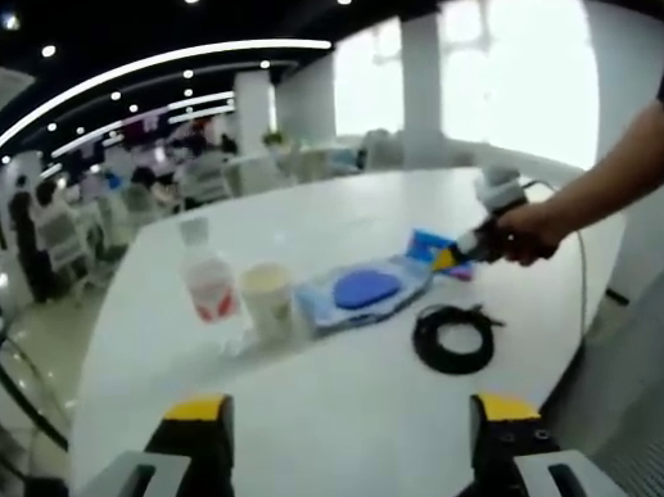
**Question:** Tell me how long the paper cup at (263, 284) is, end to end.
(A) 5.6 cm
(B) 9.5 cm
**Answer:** B

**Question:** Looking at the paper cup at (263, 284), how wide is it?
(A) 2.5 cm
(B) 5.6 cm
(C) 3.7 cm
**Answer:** B

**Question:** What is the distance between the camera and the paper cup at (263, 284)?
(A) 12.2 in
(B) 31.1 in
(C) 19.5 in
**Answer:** A

